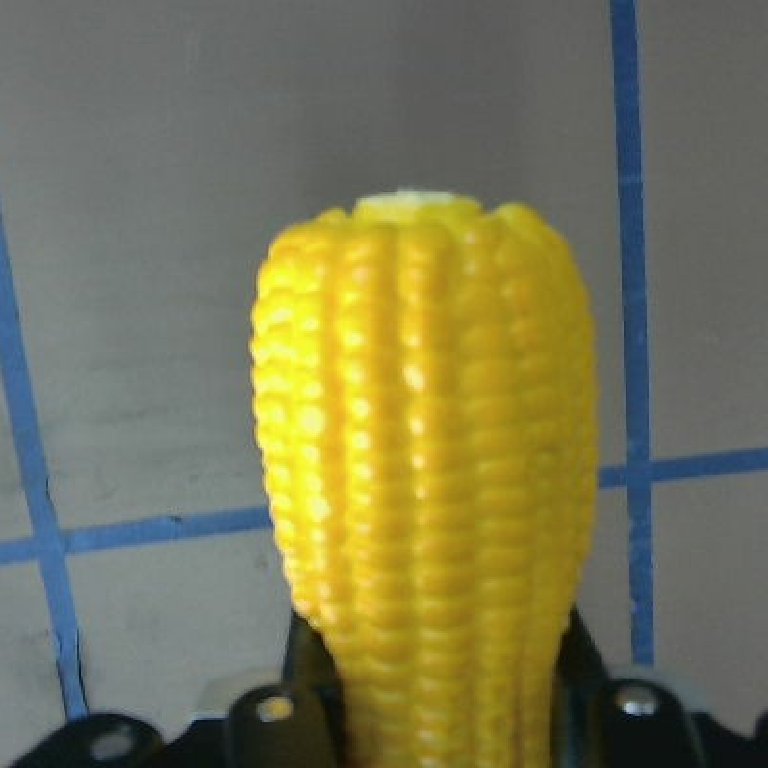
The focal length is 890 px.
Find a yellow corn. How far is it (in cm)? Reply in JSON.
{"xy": [422, 343], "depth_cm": 11.5}
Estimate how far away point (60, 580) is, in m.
0.355
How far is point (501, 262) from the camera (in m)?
0.119
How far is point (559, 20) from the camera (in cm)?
32.9
